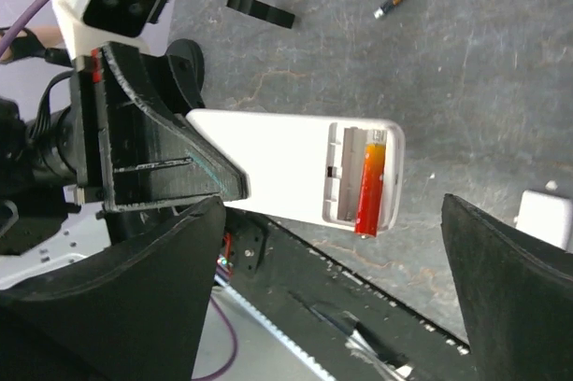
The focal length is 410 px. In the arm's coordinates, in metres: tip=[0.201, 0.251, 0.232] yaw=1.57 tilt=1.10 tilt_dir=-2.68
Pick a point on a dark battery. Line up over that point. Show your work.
Dark battery: pixel (393, 1)
Spot straight below the gripper: (520, 187)
Offset right in the image ≈ -0.110 m
Offset up in the image ≈ 0.177 m
Image right, in the arm's axes = (cos(yaw), sin(yaw)) = (cos(1.57), sin(1.57)) = (0.001, 1.000)
Image up, in the arm's axes = (-sin(yaw), cos(yaw)) = (-1.000, 0.001)
Move = offset right × image right + offset up × image up = -0.110 × (0.001, 1.000) + 0.177 × (-1.000, 0.001) = (-0.177, -0.110) m
Target = tip + move = (0.201, 0.251) + (-0.177, -0.110) = (0.024, 0.141) m
Length of the move = √((-0.177)² + (-0.110)²) = 0.208 m
Already lined up (within 0.02 m)? 0.208 ≥ 0.02, so no
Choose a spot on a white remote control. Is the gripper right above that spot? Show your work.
White remote control: pixel (278, 166)
Spot straight below the gripper: (520, 187)
Offset right in the image ≈ -0.061 m
Offset up in the image ≈ 0.015 m
Image right, in the arm's axes = (cos(yaw), sin(yaw)) = (cos(1.57), sin(1.57)) = (0.001, 1.000)
Image up, in the arm's axes = (-sin(yaw), cos(yaw)) = (-1.000, 0.001)
Move = offset right × image right + offset up × image up = -0.061 × (0.001, 1.000) + 0.015 × (-1.000, 0.001) = (-0.015, -0.061) m
Target = tip + move = (0.201, 0.251) + (-0.015, -0.061) = (0.186, 0.190) m
Length of the move = √((-0.015)² + (-0.061)²) = 0.063 m
Lined up (within 0.02 m)? 0.063 ≥ 0.02, so no
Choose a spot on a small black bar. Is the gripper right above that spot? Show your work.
Small black bar: pixel (261, 10)
Spot straight below the gripper: (520, 187)
Offset right in the image ≈ -0.250 m
Offset up in the image ≈ 0.191 m
Image right, in the arm's axes = (cos(yaw), sin(yaw)) = (cos(1.57), sin(1.57)) = (0.001, 1.000)
Image up, in the arm's axes = (-sin(yaw), cos(yaw)) = (-1.000, 0.001)
Move = offset right × image right + offset up × image up = -0.250 × (0.001, 1.000) + 0.191 × (-1.000, 0.001) = (-0.191, -0.250) m
Target = tip + move = (0.201, 0.251) + (-0.191, -0.250) = (0.010, 0.001) m
Length of the move = √((-0.191)² + (-0.250)²) = 0.315 m
Lined up (within 0.02 m)? 0.315 ≥ 0.02, so no
